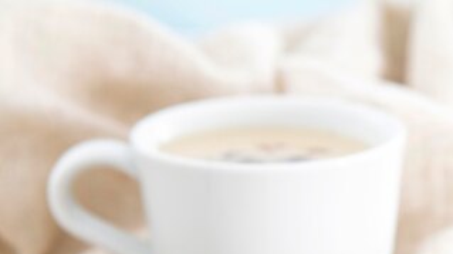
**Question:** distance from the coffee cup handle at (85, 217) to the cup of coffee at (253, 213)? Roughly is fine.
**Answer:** 7 centimeters.

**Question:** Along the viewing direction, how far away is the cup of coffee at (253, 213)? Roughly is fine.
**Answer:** 52 centimeters.

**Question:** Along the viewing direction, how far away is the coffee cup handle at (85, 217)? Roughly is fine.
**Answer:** 56 centimeters.

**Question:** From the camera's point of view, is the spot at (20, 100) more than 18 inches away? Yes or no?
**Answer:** Yes.

